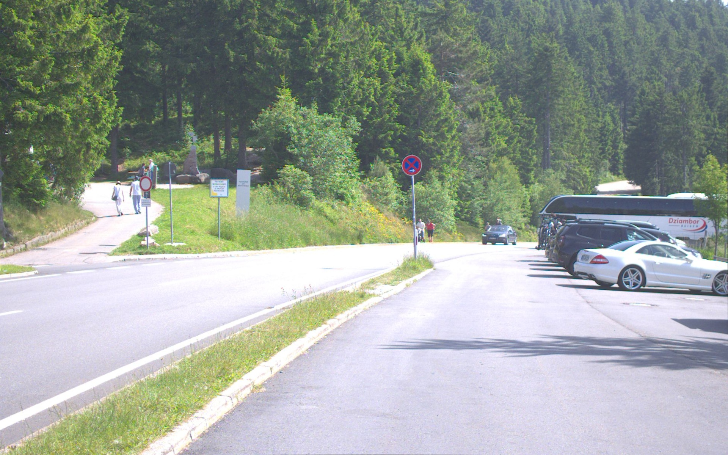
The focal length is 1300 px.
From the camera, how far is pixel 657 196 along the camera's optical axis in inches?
3125

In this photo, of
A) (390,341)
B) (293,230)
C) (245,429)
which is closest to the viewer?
(245,429)

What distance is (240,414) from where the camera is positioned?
9662mm

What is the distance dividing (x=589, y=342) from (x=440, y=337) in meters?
1.87

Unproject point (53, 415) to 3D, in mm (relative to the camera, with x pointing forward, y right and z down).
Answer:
(9580, -2273, 1410)

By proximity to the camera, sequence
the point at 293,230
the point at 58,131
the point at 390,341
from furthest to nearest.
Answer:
1. the point at 293,230
2. the point at 58,131
3. the point at 390,341

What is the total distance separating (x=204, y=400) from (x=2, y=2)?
3829 cm

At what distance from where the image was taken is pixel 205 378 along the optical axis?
1090 cm

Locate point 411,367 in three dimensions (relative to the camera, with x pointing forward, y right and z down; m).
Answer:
(13.03, 0.50, 1.44)

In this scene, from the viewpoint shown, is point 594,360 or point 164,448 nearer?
point 164,448

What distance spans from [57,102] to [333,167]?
31457 millimetres

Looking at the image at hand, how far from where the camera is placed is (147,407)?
9097 mm

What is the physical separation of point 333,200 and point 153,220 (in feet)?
73.3

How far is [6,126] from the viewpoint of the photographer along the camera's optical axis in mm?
47850

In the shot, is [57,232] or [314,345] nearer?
[314,345]

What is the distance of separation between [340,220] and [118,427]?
68680 millimetres

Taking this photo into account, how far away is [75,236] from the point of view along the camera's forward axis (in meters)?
53.1

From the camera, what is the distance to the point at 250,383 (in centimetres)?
1089

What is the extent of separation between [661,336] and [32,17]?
117 feet

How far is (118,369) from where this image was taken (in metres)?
12.4

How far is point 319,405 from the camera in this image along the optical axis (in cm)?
1029

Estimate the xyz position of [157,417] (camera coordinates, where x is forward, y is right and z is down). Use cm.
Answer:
(883, -139, 131)

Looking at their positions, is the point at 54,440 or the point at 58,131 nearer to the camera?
the point at 54,440
